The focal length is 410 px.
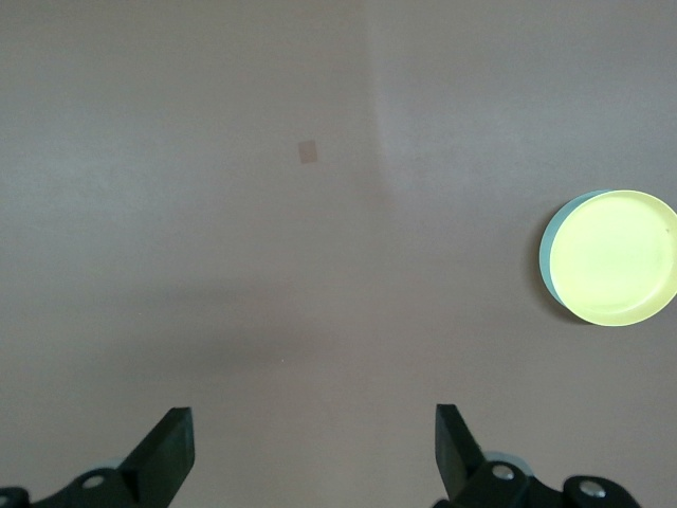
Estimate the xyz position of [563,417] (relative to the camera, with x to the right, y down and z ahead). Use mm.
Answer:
(332, 238, 609)

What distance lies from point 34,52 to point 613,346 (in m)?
0.920

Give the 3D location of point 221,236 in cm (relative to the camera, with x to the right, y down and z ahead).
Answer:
(-17.2, -3.2, 58.8)

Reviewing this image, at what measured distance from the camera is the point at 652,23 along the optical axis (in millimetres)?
541

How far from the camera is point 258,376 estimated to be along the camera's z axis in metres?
0.611

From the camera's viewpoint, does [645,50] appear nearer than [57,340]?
Yes

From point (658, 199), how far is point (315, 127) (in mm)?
465

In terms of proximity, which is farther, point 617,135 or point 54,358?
point 54,358

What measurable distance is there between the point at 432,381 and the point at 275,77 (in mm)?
487

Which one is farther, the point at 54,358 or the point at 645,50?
the point at 54,358

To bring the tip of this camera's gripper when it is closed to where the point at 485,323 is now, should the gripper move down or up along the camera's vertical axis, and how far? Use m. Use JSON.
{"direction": "down", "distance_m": 0.032}

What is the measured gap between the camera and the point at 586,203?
562mm

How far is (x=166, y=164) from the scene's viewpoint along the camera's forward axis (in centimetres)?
57.7

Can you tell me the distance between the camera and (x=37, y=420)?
627 mm

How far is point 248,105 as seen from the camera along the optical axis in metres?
0.565

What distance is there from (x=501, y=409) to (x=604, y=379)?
15.6cm

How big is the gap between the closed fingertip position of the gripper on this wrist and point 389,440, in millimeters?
509

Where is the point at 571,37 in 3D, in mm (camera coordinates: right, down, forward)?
(309, -297, 546)

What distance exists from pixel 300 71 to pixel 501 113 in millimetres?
281

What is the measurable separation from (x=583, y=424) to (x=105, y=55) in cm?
87.0

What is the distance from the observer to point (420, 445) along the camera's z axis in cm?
61.9

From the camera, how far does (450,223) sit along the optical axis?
579mm

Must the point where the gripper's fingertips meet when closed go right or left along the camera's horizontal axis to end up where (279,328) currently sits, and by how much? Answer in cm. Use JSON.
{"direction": "left", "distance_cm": 8.1}

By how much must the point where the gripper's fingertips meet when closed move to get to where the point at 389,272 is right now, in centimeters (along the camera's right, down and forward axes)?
(7.9, -4.2, 42.4)

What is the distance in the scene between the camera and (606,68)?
0.549m
